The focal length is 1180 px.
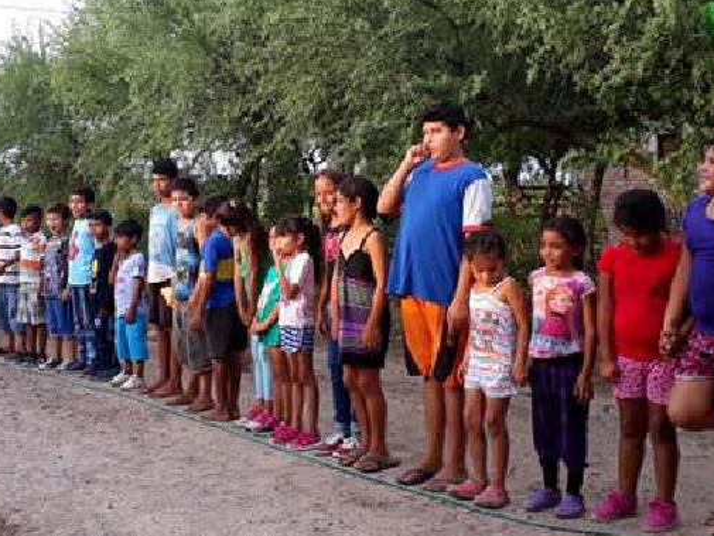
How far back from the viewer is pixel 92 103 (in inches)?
628

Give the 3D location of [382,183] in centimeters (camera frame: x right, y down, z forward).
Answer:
(24, -82, 1138)

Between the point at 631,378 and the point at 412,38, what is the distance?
5.82 m

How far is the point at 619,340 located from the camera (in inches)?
230

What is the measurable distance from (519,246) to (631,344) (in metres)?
6.93

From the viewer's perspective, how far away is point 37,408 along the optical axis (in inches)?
370

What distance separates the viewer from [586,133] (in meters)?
12.4

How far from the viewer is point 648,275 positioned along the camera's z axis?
5.75 m

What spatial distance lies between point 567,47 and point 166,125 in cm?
549

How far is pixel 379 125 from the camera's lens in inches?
407

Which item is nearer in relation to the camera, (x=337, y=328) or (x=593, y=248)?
(x=337, y=328)

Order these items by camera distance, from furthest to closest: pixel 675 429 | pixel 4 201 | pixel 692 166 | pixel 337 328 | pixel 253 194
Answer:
pixel 253 194
pixel 4 201
pixel 692 166
pixel 337 328
pixel 675 429

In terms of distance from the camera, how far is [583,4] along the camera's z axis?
912cm

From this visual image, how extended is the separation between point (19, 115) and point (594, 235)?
985 cm

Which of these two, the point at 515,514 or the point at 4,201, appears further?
the point at 4,201

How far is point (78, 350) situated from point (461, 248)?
619cm

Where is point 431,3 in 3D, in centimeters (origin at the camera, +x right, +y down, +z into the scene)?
(69, -244, 1095)

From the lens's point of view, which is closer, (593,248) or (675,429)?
(675,429)

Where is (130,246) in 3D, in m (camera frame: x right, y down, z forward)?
(-1.93, -0.18, 9.96)

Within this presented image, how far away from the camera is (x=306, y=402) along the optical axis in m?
7.71

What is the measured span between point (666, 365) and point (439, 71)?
5.87 meters

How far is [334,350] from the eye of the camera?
24.9ft

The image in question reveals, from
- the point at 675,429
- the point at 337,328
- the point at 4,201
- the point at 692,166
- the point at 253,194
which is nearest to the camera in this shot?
the point at 675,429
